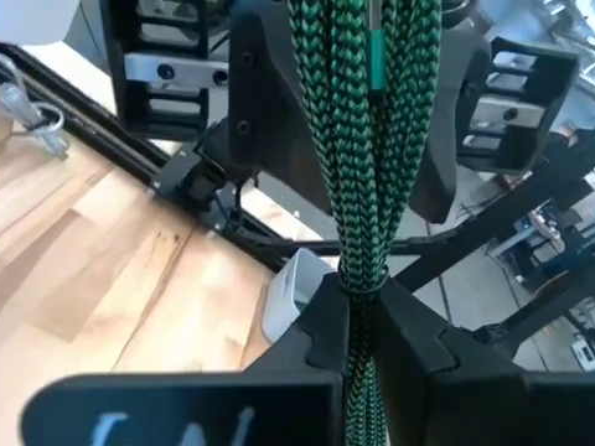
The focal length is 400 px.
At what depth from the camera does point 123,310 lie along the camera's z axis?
0.467m

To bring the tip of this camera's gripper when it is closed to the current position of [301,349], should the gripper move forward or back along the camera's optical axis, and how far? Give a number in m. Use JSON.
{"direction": "back", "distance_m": 0.043}

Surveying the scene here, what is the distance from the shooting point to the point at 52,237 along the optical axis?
467 mm

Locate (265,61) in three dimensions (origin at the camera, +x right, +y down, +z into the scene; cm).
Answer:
(-1.1, -5.7, 14.2)

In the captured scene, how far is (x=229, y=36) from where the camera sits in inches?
5.52

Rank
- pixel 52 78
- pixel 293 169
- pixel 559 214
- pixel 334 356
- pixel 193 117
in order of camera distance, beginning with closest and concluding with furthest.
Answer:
pixel 334 356 < pixel 293 169 < pixel 193 117 < pixel 52 78 < pixel 559 214

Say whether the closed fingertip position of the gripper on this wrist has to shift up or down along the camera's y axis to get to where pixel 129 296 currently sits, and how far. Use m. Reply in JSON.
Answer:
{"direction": "down", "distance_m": 0.067}

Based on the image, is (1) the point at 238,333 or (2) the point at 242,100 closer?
(2) the point at 242,100

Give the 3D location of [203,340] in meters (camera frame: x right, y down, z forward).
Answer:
(-0.117, 0.148, 0.512)

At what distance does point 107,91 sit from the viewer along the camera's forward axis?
2.235 ft

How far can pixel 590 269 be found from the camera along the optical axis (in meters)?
0.644

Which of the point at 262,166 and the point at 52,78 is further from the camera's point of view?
the point at 52,78

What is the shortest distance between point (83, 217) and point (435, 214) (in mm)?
499

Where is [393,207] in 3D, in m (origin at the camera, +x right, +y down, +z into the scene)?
(0.021, -0.003, 0.088)

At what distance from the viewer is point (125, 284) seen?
49.0cm

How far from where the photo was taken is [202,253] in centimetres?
60.5

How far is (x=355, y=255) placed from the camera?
0.090 m

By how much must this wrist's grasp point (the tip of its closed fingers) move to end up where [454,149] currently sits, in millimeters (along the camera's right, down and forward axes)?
(29, -42, 8)

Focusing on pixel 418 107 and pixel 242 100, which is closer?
pixel 418 107

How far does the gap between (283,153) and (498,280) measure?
16.869ft

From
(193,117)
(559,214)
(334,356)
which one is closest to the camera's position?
(334,356)

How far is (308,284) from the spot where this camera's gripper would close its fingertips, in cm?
56.3

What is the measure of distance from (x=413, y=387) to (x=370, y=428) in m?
0.042

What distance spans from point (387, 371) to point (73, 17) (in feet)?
1.506

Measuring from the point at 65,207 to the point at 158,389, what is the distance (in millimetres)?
539

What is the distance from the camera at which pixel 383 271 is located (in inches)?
3.67

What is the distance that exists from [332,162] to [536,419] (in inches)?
2.31
